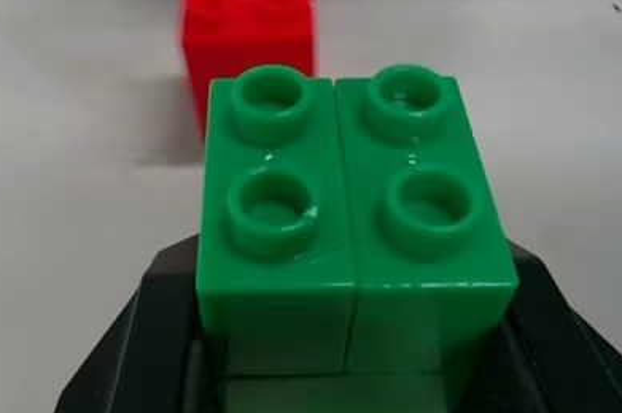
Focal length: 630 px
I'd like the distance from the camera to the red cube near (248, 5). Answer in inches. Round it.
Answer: 6 inches
